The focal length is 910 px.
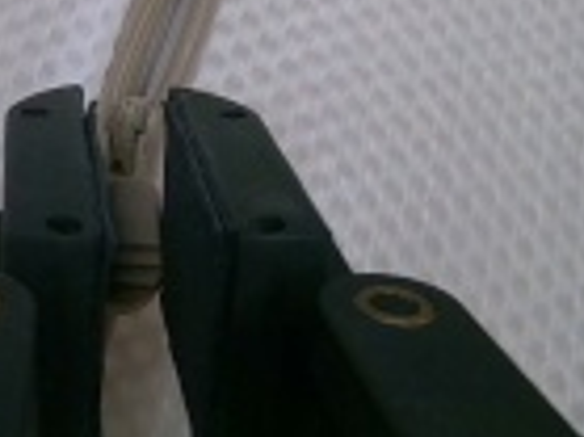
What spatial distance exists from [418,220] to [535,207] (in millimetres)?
19

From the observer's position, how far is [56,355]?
3.04 inches

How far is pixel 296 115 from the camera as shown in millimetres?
137

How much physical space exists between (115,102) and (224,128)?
2.8cm

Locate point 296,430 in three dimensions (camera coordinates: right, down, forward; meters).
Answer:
(0.000, 0.019, 0.084)

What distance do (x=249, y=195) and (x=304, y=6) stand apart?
0.067m

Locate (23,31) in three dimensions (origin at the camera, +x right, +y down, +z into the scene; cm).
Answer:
(-3.9, -2.7, 12.7)

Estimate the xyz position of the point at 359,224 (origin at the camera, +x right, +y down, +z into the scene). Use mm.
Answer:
(9, 1, 136)

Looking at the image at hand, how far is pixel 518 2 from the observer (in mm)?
157

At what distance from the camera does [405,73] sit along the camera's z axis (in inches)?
5.73

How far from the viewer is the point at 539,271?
0.144 metres

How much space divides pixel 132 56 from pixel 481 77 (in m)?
0.054

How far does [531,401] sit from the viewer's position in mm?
68

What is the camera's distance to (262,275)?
0.079 metres

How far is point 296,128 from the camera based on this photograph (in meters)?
0.136

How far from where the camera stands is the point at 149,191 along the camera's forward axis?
10.2cm

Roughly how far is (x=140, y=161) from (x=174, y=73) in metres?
0.029

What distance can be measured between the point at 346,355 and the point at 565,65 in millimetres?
99
